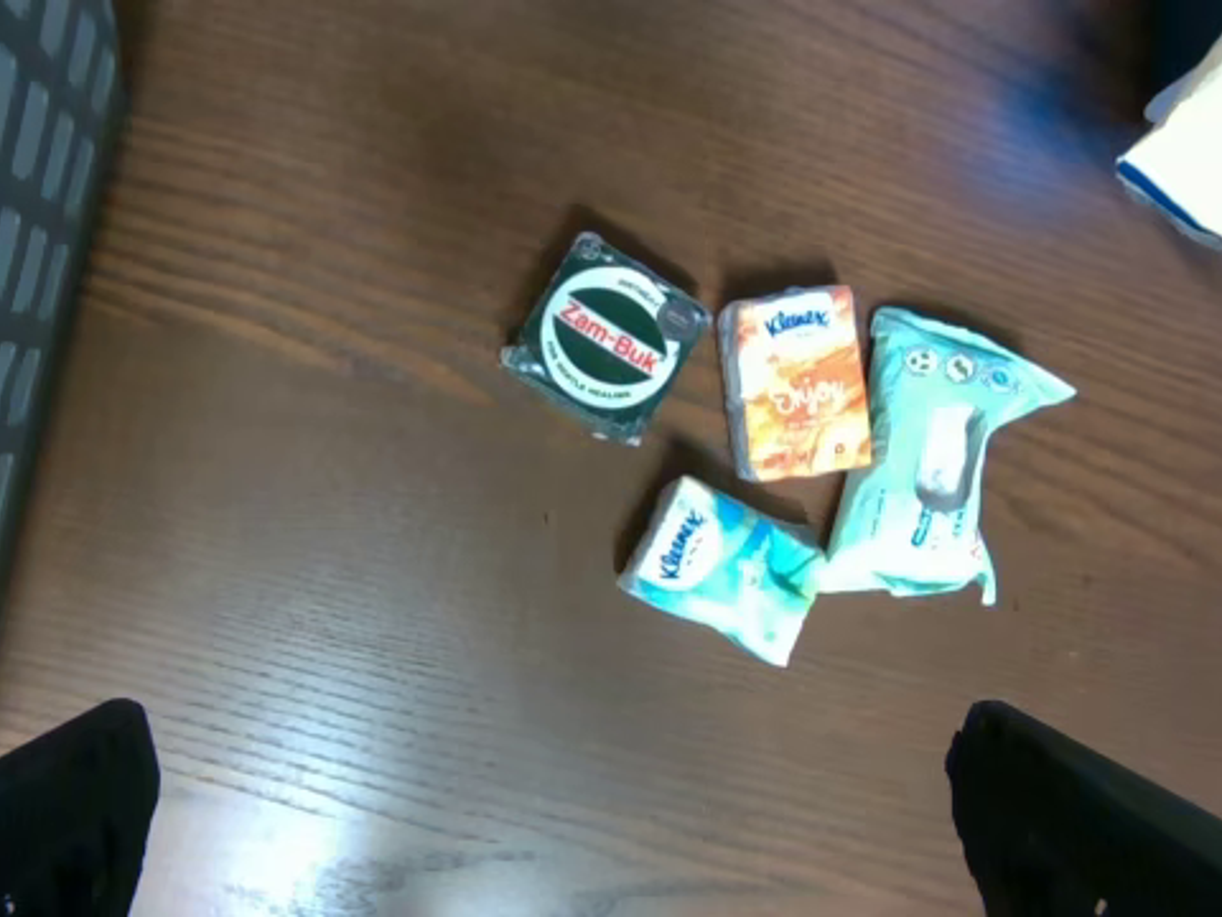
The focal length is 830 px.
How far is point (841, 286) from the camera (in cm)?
33.4
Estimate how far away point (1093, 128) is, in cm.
37.8
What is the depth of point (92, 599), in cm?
32.2
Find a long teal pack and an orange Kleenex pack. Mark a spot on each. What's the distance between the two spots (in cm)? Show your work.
Long teal pack: at (955, 383), depth ~ 33.5 cm
Orange Kleenex pack: at (790, 352), depth ~ 32.8 cm
Difference across the image ~ 7.1 cm
Depth difference = 33.5 - 32.8 = 0.7 cm
Total distance = sqrt(difference across the image**2 + depth difference**2) = sqrt(7.1**2 + 0.7**2) = 7.1 cm
